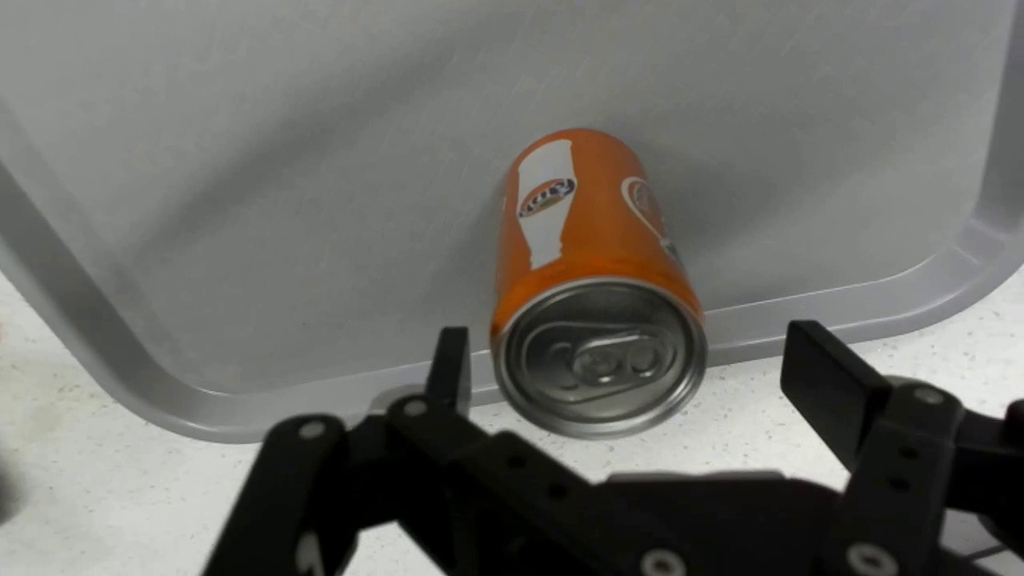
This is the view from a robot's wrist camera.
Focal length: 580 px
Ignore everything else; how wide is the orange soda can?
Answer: 4.8 cm
